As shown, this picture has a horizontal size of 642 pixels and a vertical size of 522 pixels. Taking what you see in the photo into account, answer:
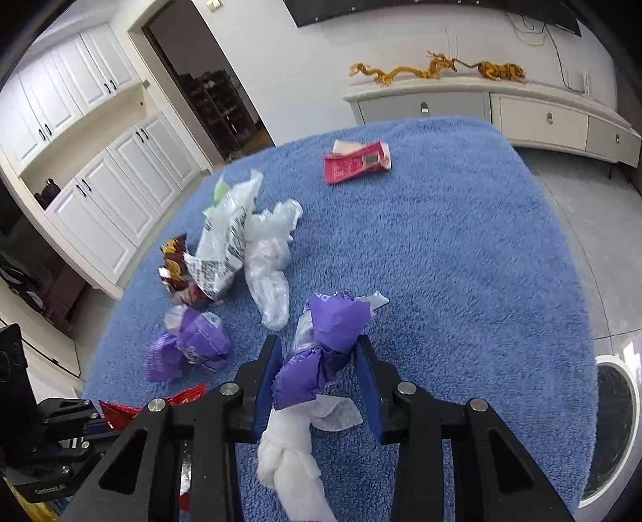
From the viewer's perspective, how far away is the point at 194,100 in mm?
1811

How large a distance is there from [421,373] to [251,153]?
8.314 feet

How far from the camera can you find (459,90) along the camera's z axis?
25.20 inches

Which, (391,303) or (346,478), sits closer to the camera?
(346,478)

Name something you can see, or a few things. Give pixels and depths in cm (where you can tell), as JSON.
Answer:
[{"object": "knotted white tissue", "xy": [289, 454], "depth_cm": 9.6}, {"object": "sideboard", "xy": [522, 109]}, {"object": "round white-rimmed container", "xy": [614, 422]}, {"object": "crumpled purple wrapper", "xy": [333, 325], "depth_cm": 9.8}, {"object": "small red packet", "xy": [357, 162], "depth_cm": 24.5}]

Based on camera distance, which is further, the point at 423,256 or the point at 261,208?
the point at 261,208

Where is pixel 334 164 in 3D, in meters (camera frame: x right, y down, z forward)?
(0.019, -0.129, 0.256)

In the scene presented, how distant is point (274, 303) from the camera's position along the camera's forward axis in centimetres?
16.8

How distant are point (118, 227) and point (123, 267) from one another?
31.8cm

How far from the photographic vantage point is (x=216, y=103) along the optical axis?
2149 mm

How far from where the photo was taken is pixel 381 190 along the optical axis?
0.22 meters

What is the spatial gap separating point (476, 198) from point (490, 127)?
18.5cm

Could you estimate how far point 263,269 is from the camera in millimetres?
187

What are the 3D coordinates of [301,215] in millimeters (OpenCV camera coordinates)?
(-15, -65, 244)

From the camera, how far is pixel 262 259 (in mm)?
189

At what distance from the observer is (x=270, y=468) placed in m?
0.09

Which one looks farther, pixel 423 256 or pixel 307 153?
pixel 307 153

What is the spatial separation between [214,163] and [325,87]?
5.168 ft
